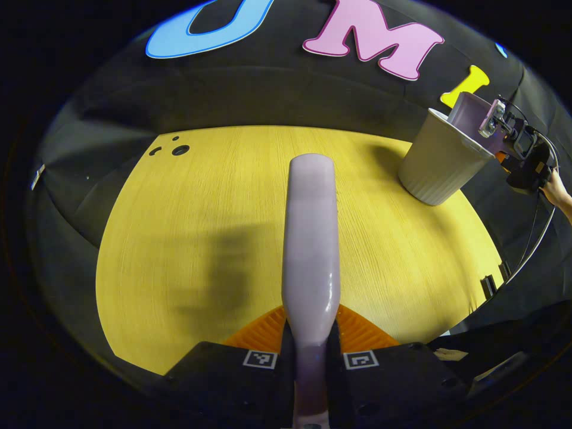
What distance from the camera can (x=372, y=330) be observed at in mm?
86

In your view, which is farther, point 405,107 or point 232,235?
point 405,107

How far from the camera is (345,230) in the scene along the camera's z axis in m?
0.34

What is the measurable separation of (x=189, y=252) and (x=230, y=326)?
150mm

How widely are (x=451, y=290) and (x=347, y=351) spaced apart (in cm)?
38.2

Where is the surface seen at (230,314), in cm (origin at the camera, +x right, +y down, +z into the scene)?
(-8.6, 16.3, 23.4)

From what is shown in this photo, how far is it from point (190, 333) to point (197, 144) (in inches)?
20.27

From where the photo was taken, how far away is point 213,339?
0.20 m

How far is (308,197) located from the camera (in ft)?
0.43

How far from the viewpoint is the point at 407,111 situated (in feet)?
1.55

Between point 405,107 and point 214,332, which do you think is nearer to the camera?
point 214,332

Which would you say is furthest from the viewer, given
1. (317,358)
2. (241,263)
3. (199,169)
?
(199,169)

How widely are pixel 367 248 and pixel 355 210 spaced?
0.10 meters

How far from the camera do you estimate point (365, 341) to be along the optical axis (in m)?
0.08

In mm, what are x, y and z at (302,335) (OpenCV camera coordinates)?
(7, 80, 90)

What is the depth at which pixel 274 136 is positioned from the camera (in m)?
0.53

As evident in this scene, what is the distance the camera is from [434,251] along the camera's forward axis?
32.1 centimetres

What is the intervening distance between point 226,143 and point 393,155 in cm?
53.4

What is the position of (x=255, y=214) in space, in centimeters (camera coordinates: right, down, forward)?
(-5.6, -0.1, 34.8)

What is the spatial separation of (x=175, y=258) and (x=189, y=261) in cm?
2.9

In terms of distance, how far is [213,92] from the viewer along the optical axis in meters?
0.39

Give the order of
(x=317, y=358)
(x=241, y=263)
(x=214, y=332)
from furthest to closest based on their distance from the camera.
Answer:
(x=241, y=263), (x=214, y=332), (x=317, y=358)

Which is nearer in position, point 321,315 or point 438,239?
point 321,315
